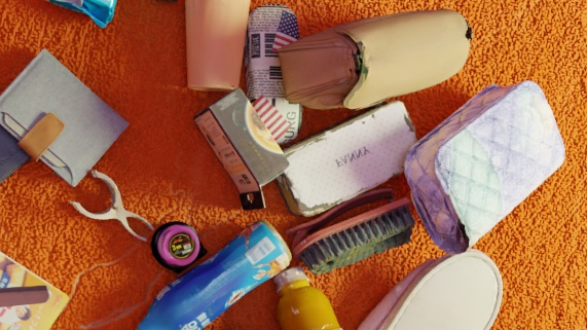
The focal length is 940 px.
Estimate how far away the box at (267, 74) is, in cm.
110.3
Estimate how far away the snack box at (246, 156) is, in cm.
106.0
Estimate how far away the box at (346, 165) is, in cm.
110.6
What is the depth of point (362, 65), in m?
1.00
